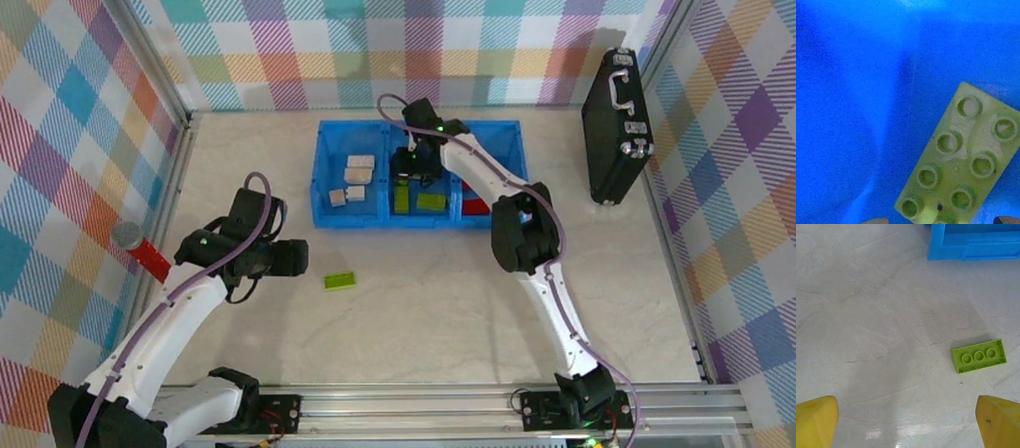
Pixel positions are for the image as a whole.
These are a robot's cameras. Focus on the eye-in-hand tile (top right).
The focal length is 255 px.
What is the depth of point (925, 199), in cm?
10.8
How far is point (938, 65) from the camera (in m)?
0.108
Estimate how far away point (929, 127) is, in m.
0.114
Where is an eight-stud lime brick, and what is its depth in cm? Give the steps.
Pixel: (963, 164)
Edge pixels: (927, 145), (993, 185)
Size in the image = √((993 - 927)² + (185 - 145)²) = 77 px
Real size ≈ 3.1 cm
Depth = focal length × real size / size in the image = 255 × 3.1 / 77 = 10.3 cm
